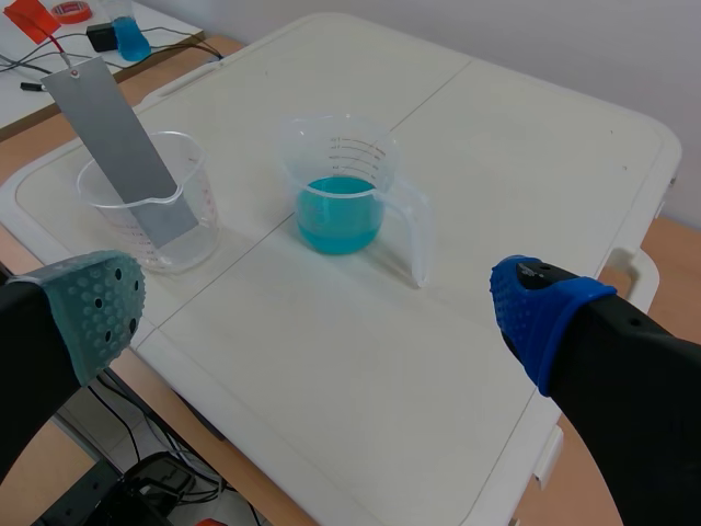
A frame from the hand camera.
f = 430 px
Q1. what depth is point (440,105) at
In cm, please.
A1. 51.0 centimeters

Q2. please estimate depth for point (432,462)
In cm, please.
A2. 27.8 centimeters

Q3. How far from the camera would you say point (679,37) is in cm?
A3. 54.5 centimeters

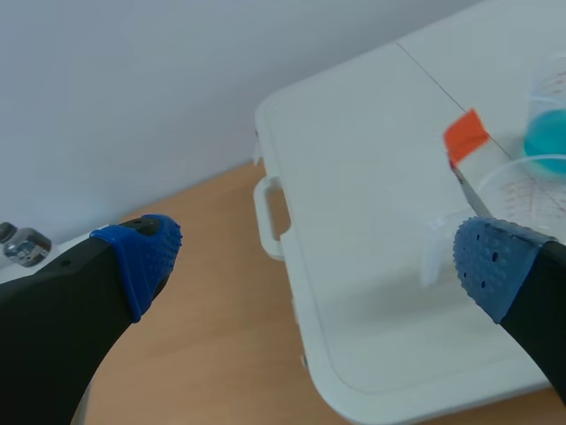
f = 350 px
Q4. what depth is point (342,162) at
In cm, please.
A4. 44.8 centimeters

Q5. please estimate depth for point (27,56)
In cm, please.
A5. 62.4 centimeters

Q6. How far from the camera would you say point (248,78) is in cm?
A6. 74.1 centimeters

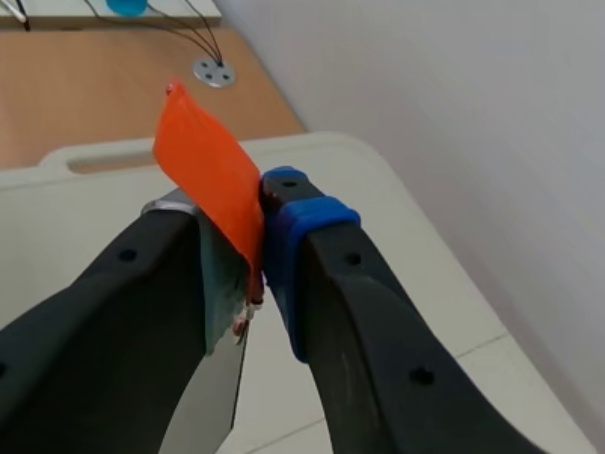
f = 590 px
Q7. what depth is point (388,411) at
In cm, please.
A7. 6.3 centimeters

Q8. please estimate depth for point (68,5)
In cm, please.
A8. 93.1 centimeters

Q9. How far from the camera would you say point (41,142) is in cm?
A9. 76.5 centimeters

